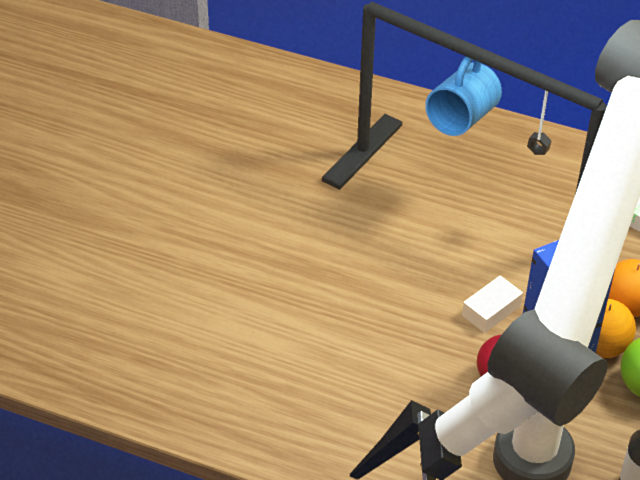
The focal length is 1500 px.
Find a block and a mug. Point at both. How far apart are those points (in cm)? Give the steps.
Block: pixel (492, 304), depth ≈ 187.6 cm
Mug: pixel (473, 92), depth ≈ 188.0 cm
Offset across the image ≈ 26.6 cm
Depth offset = 188.0 - 187.6 = 0.4 cm
Straight-line distance = √(offset across the image² + depth offset²) = √(26.6² + 0.4²) = 26.6 cm
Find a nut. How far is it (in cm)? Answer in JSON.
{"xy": [536, 147], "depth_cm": 190.5}
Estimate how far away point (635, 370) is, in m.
1.770
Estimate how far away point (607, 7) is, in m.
3.766
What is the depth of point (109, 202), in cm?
202.7
